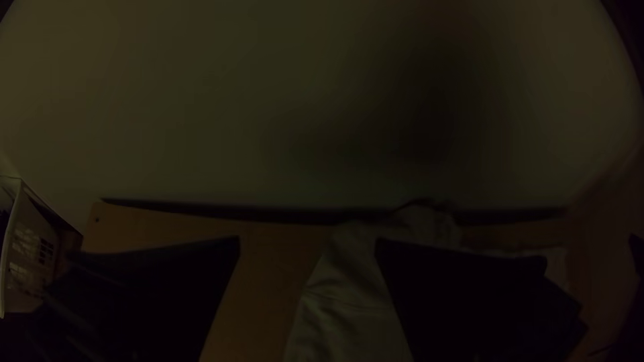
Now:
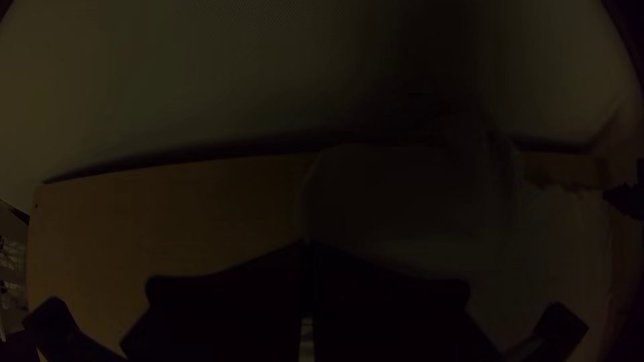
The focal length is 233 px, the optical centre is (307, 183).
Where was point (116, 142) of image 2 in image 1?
[199, 195]
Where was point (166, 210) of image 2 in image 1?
[242, 247]
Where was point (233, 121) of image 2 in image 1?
[286, 201]
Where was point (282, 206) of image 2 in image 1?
[312, 253]
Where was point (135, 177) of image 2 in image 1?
[216, 223]
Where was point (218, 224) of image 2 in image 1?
[276, 259]
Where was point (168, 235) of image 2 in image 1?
[243, 262]
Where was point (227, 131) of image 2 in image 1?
[281, 205]
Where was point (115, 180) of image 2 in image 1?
[196, 221]
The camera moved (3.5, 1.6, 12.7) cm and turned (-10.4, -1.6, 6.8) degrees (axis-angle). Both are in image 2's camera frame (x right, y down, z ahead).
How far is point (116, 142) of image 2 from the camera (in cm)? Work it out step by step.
Same point in image 1: (199, 195)
Lens distortion: too large to triangulate
Estimated depth ≈ 14.4 cm
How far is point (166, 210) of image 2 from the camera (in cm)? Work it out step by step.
Same point in image 1: (242, 247)
Lens distortion: too large to triangulate
Estimated depth ≈ 13.6 cm
